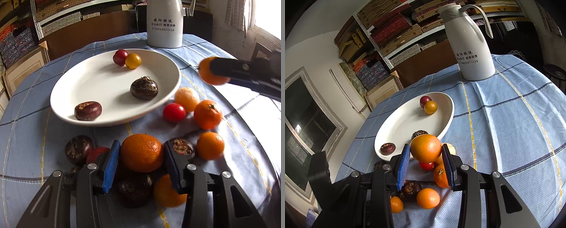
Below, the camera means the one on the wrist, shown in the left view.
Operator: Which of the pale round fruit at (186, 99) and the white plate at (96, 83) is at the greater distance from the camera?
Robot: white plate
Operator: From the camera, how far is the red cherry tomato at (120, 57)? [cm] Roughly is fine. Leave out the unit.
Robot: 26
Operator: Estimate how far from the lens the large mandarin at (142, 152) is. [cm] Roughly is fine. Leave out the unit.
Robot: 10
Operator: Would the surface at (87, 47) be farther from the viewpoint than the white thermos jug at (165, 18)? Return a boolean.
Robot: true
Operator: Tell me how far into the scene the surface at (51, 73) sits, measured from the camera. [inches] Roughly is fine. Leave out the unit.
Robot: 14
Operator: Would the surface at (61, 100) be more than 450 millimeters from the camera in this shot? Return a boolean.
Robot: false
